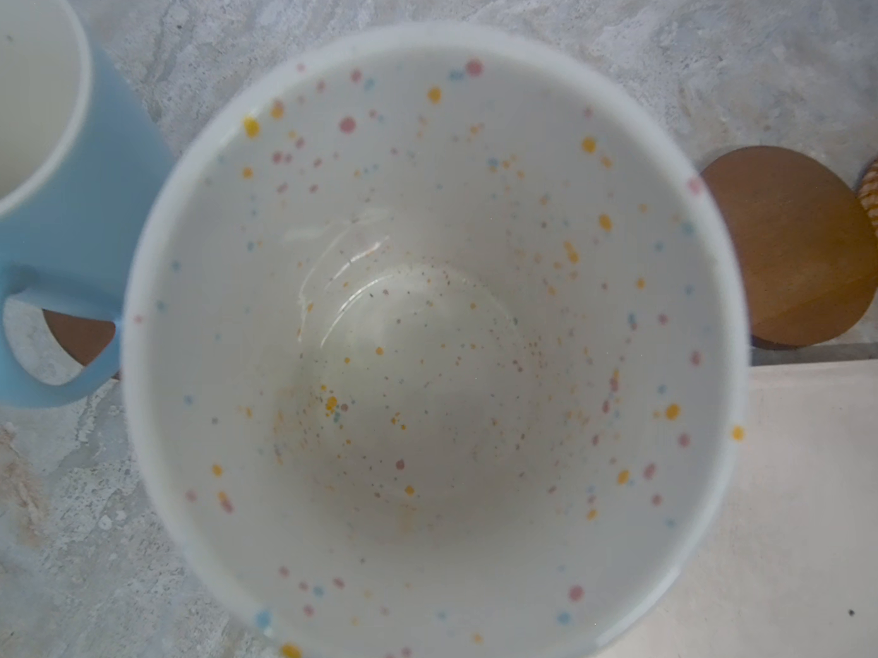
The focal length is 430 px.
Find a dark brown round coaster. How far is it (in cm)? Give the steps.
Location: (797, 221)
Edges: (770, 146), (830, 338)
Size in pixels = √((830 - 770)² + (338 - 146)²) = 201 px
Physical size ≈ 10.5 cm
Depth = focal length × physical size / size in pixels = 430 × 10.5 / 201 = 22.5 cm
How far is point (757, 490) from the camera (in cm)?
21.4
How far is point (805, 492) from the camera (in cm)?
21.4
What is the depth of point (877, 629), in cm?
20.4
